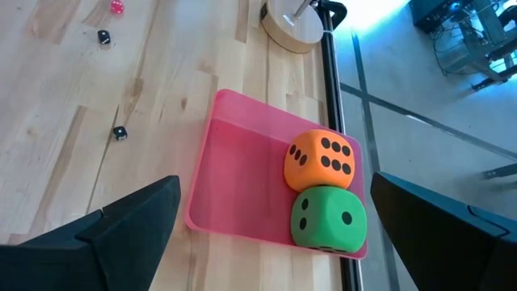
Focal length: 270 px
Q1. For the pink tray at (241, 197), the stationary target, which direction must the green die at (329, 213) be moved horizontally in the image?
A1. left

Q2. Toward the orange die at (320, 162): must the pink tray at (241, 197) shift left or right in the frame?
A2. right

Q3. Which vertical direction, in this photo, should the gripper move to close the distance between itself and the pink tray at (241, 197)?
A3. down

